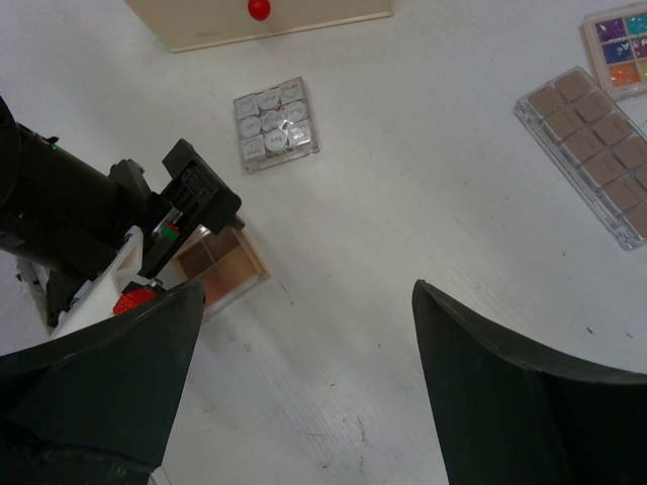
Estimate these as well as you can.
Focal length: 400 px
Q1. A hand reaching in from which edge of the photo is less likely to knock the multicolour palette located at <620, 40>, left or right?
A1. left

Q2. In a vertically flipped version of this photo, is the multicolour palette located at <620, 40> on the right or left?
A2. right

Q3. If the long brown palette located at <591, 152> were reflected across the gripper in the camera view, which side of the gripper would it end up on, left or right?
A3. left

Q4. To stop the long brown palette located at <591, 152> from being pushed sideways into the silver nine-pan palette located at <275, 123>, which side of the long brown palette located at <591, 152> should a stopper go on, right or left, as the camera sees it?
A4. left

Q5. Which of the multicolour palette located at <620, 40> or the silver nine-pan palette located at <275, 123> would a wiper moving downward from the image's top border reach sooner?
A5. the multicolour palette

